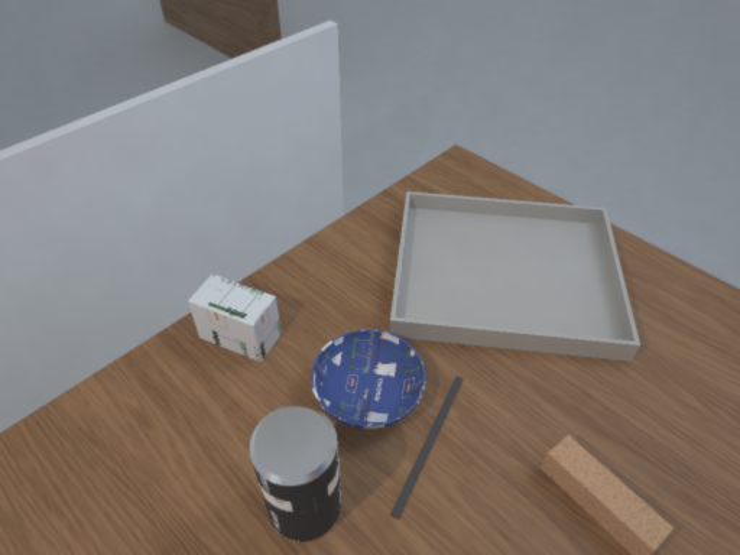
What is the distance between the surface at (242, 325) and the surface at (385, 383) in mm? 161
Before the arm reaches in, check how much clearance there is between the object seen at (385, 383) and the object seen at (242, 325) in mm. 64
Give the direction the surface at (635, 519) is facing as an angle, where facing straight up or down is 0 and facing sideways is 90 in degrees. 1
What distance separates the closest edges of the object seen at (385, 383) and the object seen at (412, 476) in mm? 27
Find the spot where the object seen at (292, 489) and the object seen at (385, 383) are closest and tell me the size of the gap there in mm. 42
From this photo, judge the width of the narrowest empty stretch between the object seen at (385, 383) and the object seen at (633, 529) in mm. 126
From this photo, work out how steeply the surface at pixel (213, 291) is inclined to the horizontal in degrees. 0
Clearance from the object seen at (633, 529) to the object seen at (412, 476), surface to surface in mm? 100
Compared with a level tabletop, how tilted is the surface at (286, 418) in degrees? 1
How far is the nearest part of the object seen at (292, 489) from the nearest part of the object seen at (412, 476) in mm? 44
